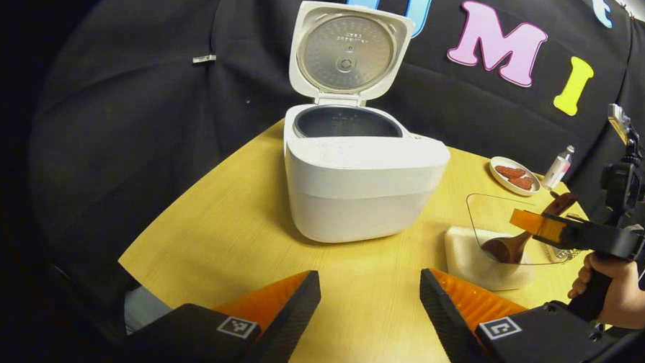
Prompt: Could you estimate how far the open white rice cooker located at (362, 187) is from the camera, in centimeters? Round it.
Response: 28

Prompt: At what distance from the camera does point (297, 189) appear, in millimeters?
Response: 294

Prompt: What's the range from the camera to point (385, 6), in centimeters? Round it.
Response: 53

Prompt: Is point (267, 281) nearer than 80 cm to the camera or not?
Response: Yes

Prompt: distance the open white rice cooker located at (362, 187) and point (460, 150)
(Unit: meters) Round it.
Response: 0.63

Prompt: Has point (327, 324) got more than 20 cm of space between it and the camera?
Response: Yes

